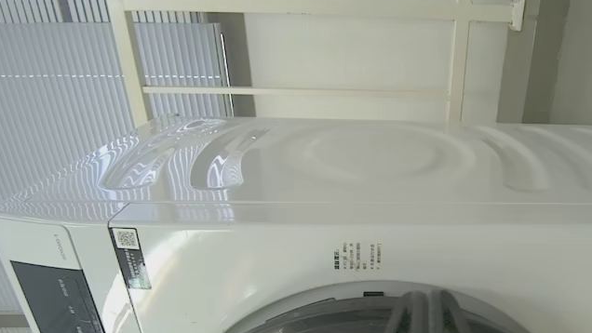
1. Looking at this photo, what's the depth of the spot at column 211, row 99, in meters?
Approximately 1.172 meters.
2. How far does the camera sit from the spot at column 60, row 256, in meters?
Approximately 0.464 meters.
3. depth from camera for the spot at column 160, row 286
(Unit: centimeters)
Approximately 45.3 centimeters.
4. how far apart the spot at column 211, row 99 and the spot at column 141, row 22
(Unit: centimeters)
Approximately 21.1 centimeters.
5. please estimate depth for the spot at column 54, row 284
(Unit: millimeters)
Approximately 480 millimeters.
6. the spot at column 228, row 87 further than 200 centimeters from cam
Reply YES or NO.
NO.
